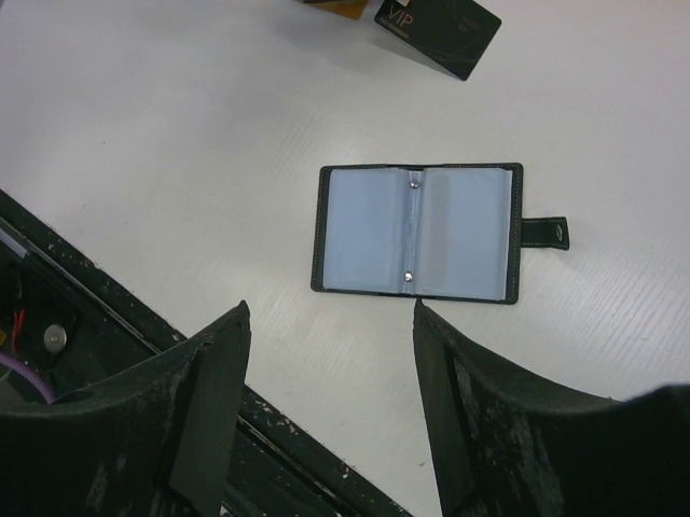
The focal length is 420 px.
Question: So in this frame, is the gripper off to the right or the left of the card holder at (x=439, y=232)?
Answer: left

Question: in the photo, which way should the gripper shift sideways to get in line with the black card?
Answer: right

Question: quick one: in the image, would the card holder at (x=439, y=232) go down or up to get to the black card?
Answer: up

Question: Would the fingertips end up short of the black card if the gripper moved forward exactly 20 cm? Answer yes or no.
Answer: Yes

